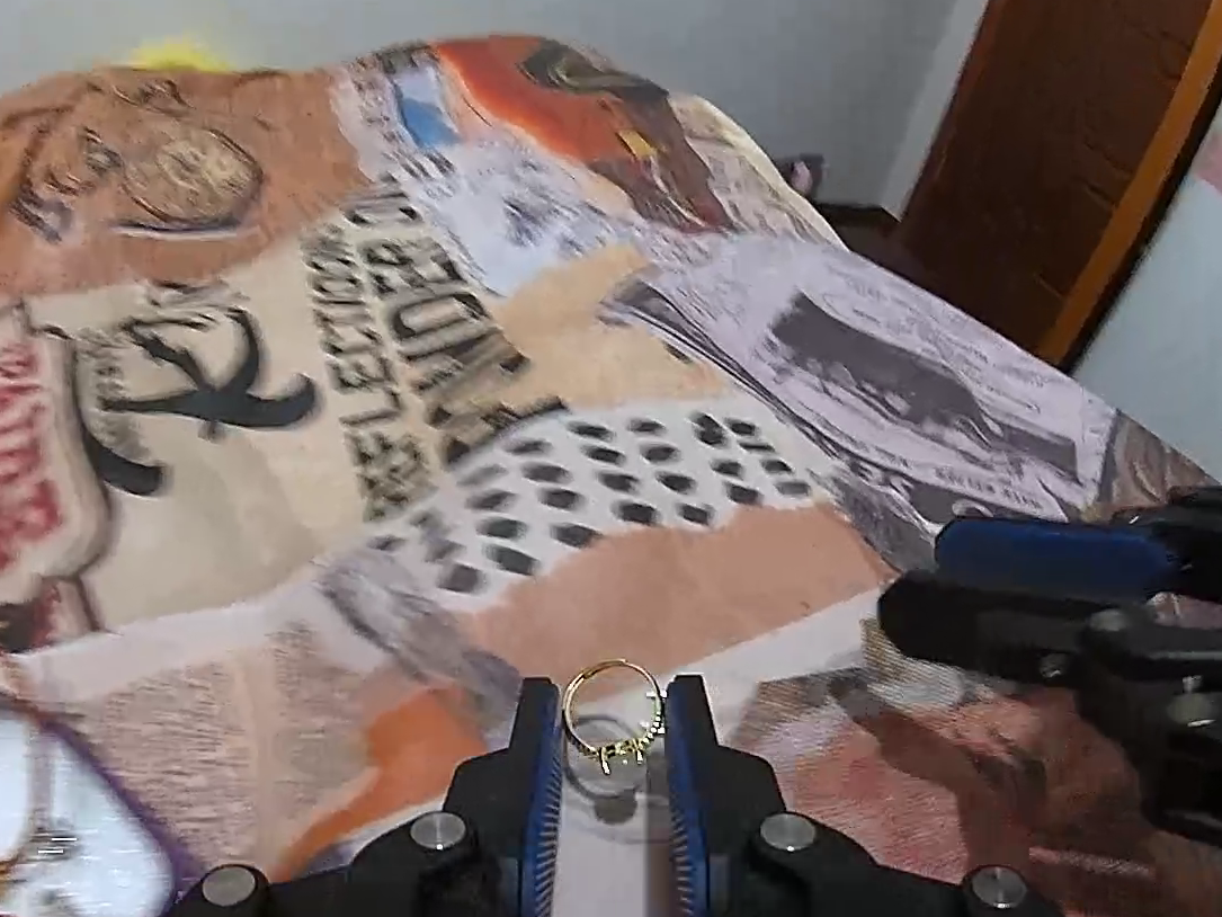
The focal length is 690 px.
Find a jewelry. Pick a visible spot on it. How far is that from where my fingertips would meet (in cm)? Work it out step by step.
Where the fingertips would meet: pixel (615, 708), depth ~ 13.1 cm
Jewelry: pixel (630, 748), depth ~ 14.2 cm
Forward = object depth - fingertip depth = 14.2 - 13.1 = 1.1 cm
Right of the fingertips ~ 0.3 cm
Down from the fingertips ~ 1.2 cm
Total distance = sqrt(forward**2 + right**2 + down**2) = sqrt(1.1**2 + 0.3**2 + 1.2**2) = 1.7 cm
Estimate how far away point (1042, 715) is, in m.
0.15
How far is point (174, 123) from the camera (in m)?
0.42
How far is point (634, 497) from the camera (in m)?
0.19
